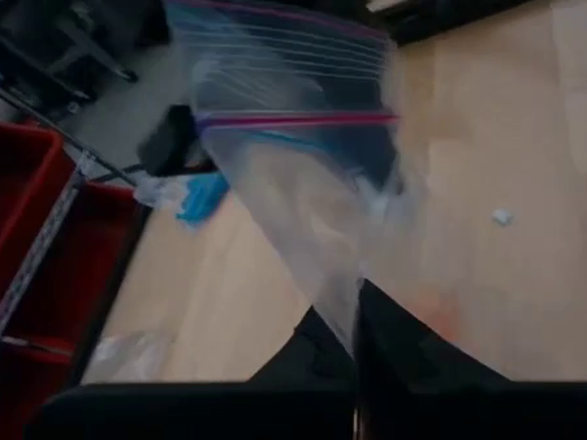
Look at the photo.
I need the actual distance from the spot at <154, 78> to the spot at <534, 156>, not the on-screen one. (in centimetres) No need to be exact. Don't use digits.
three hundred twenty-four centimetres

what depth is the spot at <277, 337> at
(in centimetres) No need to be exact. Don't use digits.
forty-four centimetres

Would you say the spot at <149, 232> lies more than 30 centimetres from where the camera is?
yep

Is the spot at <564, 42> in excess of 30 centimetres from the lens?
yep

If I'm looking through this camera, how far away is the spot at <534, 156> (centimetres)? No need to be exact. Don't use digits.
thirty-eight centimetres

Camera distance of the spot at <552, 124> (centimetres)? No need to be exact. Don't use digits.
thirty-eight centimetres

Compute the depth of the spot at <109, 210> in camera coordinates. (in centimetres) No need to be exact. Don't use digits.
one hundred fifty-nine centimetres

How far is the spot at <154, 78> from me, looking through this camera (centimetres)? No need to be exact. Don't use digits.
three hundred nineteen centimetres

